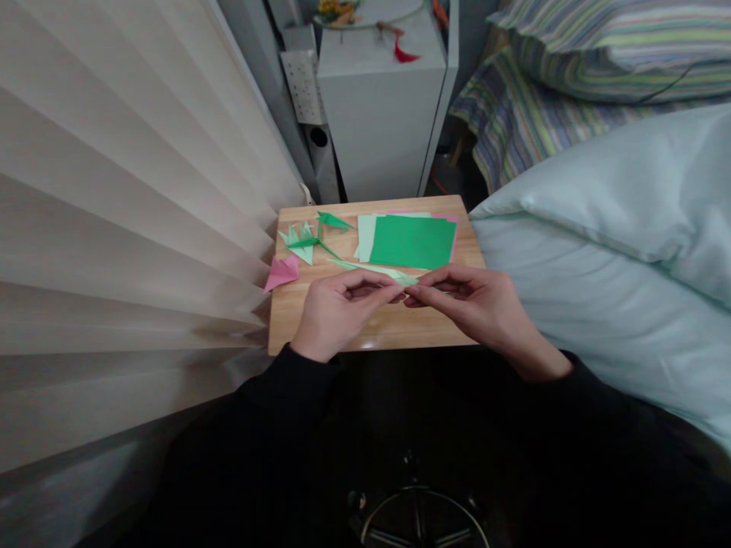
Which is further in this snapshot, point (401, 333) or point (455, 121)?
point (455, 121)

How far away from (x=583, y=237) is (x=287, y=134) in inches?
29.79

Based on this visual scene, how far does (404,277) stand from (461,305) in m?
0.068

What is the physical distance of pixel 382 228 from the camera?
1.648ft

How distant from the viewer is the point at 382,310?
0.435 m

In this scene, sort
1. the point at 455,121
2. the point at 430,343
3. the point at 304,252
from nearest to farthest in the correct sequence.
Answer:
the point at 430,343
the point at 304,252
the point at 455,121

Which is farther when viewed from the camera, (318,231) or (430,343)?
(318,231)

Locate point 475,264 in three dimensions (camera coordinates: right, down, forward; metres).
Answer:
(0.203, -0.022, 0.445)

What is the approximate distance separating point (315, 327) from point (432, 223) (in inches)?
15.53

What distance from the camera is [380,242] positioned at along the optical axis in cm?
48.5

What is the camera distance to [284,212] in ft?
1.772

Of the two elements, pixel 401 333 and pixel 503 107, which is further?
pixel 503 107

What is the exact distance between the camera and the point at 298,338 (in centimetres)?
21.5

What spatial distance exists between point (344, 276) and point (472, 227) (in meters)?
0.386

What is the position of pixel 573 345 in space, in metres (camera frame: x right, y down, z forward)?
(0.291, 0.133, 0.335)

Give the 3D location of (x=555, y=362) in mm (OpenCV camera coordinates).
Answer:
(155, 96, 196)

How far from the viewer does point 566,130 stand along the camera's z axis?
0.499 metres

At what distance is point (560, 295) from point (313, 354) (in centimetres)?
38.1

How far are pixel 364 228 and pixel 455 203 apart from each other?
0.688ft

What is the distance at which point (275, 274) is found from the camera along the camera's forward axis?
442mm

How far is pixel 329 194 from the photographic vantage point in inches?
34.88

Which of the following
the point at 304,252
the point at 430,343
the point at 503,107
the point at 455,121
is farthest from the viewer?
the point at 455,121

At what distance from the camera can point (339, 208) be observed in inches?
21.17
